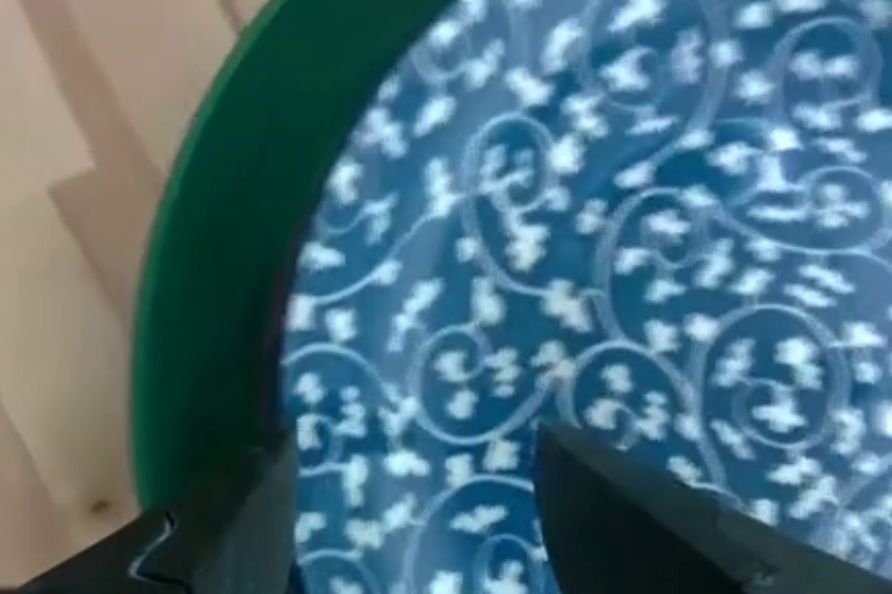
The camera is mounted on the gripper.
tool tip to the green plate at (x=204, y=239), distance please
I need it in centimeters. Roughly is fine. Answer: Roughly 6 cm.
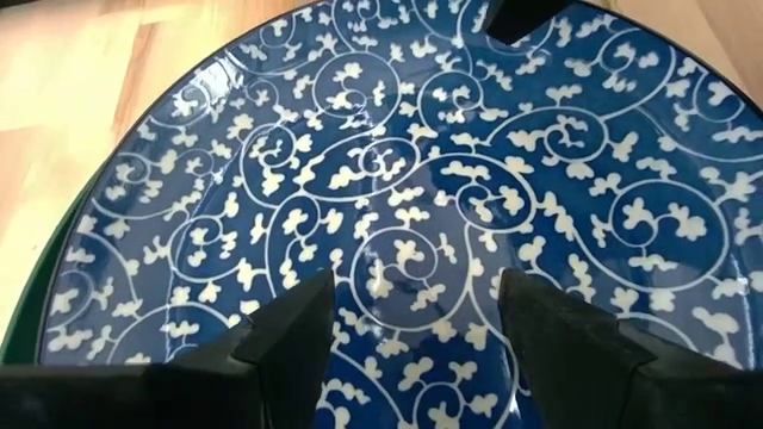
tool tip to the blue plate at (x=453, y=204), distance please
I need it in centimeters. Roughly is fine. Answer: Roughly 3 cm.
